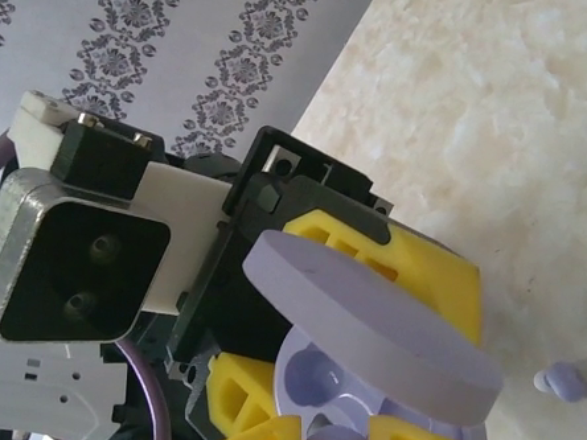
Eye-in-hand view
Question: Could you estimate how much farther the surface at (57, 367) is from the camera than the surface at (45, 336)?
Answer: 246 mm farther.

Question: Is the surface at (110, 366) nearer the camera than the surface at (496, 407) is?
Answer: No.

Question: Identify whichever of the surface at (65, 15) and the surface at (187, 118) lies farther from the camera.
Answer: The surface at (187, 118) is the farther one.

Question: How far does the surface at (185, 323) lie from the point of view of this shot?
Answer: I'd estimate 184 mm.

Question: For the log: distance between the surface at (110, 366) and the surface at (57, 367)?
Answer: About 37 mm.

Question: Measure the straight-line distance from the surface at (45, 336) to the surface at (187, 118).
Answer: My estimate is 529 mm.

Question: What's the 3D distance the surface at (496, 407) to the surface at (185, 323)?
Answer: Best guess: 206 mm.

